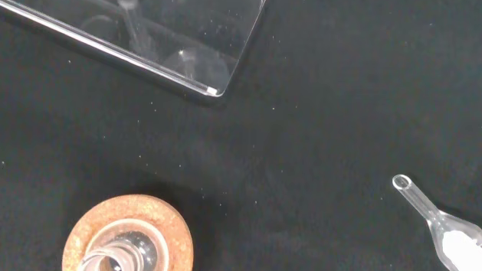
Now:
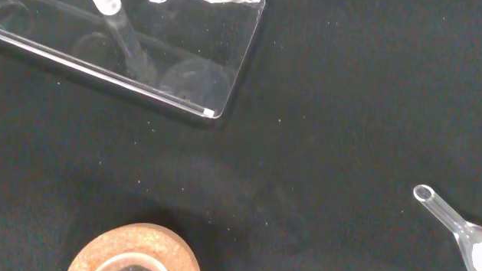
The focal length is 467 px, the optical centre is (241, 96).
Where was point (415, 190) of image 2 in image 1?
[394, 179]
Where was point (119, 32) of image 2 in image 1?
[129, 13]
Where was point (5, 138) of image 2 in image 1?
[15, 108]
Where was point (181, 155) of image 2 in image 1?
[180, 133]
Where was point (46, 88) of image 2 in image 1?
[56, 63]
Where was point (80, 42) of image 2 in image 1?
[87, 21]
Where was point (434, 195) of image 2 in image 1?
[411, 184]
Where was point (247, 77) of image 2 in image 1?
[246, 66]
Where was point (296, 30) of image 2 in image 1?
[293, 25]
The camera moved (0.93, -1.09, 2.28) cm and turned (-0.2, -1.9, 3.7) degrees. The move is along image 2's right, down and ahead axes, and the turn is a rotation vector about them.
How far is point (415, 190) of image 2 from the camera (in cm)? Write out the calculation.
In image 1: (394, 179)
Lens distortion: small
With the camera's turn undone = (394, 179) rotated by (0.2, 1.9, -3.7) degrees = (416, 168)
Shift in y = 168 − 190 = -22 px
Pixels from centre = 168 − 96 = 72 px
Depth = (focal length × move down − pixels from centre × move ahead) ÷ shift = (467 × (-1.09) − 72 × 2.28) ÷ (-22) = (-509.03 − 164.16) ÷ (-22) = -673.19 ÷ (-22) = 30.6 cm
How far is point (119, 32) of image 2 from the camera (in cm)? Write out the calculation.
In image 1: (129, 13)
Lens distortion: small
With the camera's turn undone = (129, 13) rotated by (0.2, 1.9, -3.7) degrees = (140, 19)
Shift in x = 140 − 119 = 21 px
Pixels from centre = 140 − 241 = -101 px
Depth = (focal length × move right − pixels from centre × move ahead) ÷ shift = (467 × 0.93 − (-101) × 2.28) ÷ 21 = (434.31 − (-230.28)) ÷ 21 = 664.59 ÷ 21 = 31.6 cm
